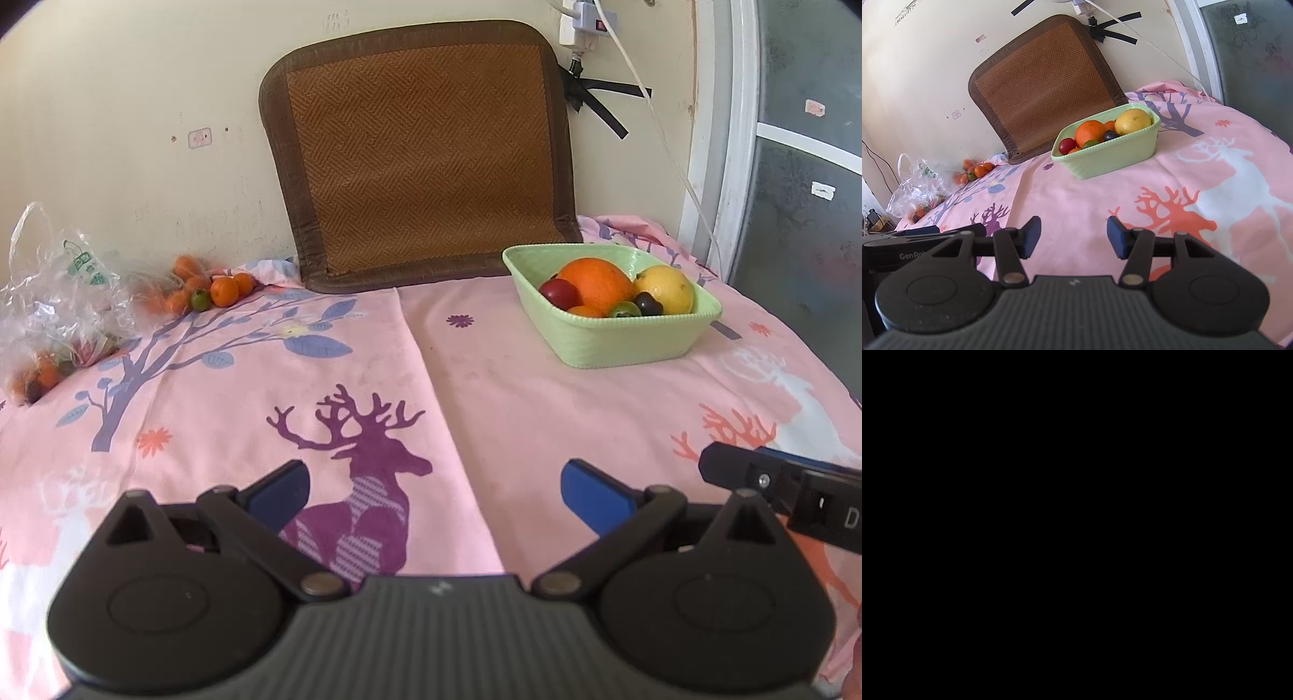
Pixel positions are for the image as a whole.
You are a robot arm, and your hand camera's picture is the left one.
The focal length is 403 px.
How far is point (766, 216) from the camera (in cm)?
42.3
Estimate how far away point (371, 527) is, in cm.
19.9
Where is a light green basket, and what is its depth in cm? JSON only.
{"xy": [620, 345], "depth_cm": 28.4}
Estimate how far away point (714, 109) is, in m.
0.43
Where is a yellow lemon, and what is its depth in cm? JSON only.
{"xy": [668, 288], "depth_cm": 30.3}
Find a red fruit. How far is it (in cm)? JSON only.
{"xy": [561, 292], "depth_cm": 30.1}
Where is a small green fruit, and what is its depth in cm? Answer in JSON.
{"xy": [625, 310], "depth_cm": 28.7}
